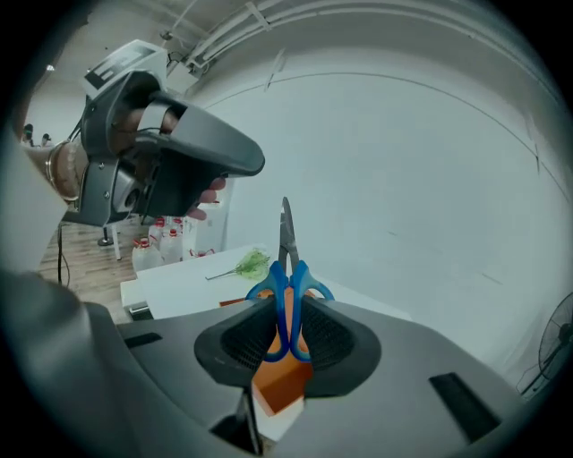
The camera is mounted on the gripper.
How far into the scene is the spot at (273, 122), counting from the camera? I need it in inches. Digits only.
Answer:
35.4
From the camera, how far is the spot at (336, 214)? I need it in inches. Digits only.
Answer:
29.3
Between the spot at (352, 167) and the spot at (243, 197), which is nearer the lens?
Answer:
spot at (352, 167)
